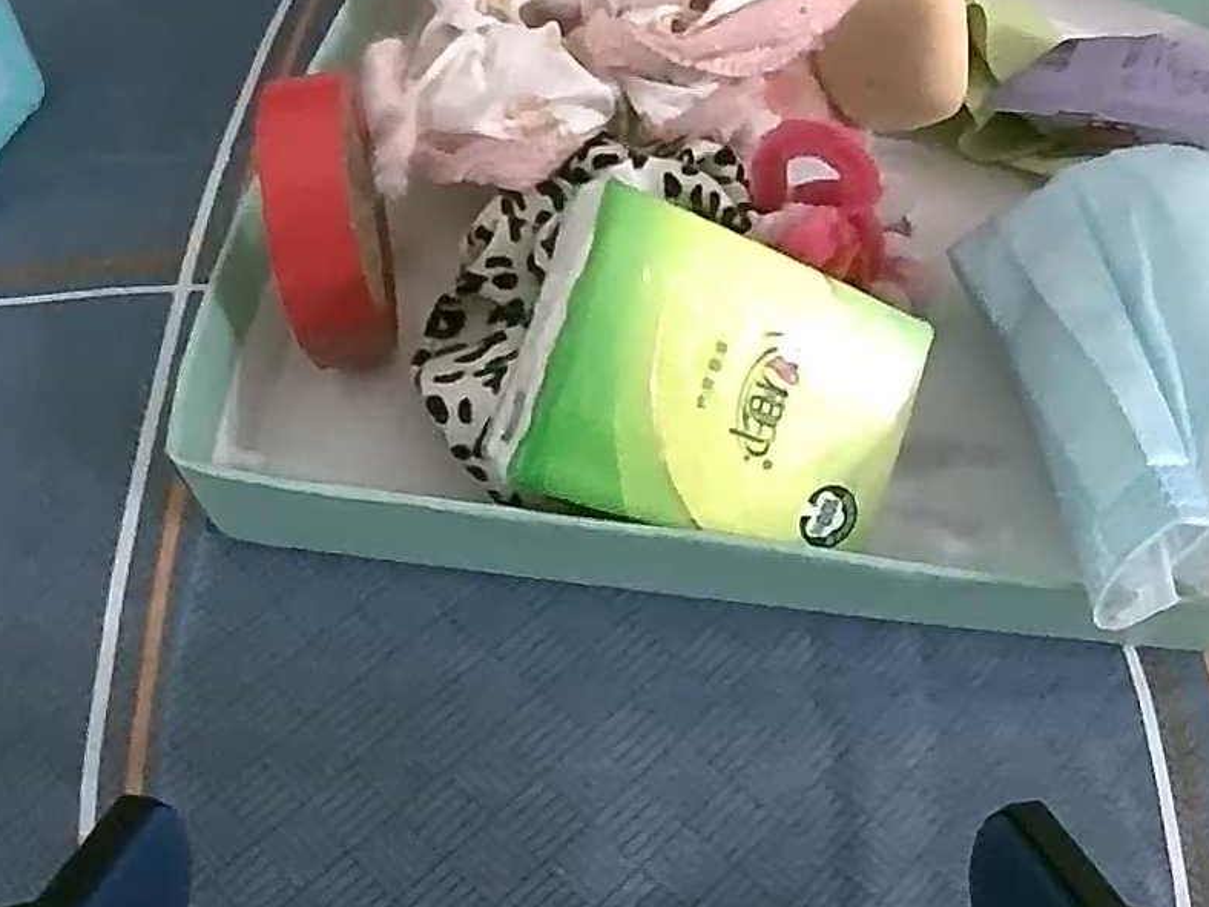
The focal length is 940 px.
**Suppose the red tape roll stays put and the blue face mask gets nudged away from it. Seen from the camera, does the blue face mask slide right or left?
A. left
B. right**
B

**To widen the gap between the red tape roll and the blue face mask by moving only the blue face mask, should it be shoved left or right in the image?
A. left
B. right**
B

